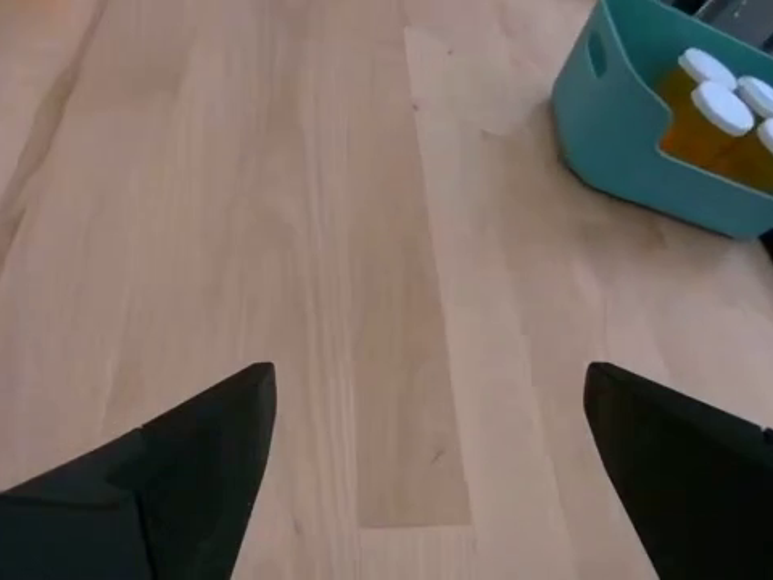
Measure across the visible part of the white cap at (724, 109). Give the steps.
Actual size ≈ 4.3 cm
Endpoints: (700, 85), (746, 131)
Size in pixels = √((746 - 700)² + (131 - 85)²) = 65 px
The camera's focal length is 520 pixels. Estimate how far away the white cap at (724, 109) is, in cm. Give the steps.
Distance = focal length · actual size / size in pixels = 520 · 4.3 / 65 = 34.4 cm
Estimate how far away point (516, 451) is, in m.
0.234
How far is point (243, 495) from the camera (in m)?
0.089
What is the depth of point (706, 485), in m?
0.072
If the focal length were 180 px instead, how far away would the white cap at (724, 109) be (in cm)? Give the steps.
Distance = focal length · actual size / size in pixels = 180 · 4.3 / 65 = 11.9 cm
